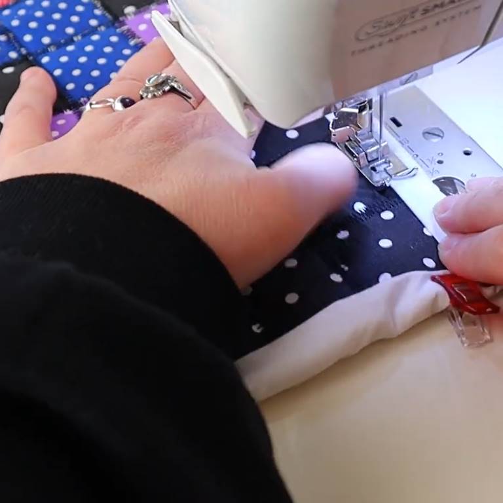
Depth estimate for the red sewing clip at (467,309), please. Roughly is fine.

15 in

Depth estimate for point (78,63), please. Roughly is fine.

17 in

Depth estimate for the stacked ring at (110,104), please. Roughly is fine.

16 in

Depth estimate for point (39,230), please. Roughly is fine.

13 in

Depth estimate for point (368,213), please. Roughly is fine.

16 in

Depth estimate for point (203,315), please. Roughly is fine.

14 in

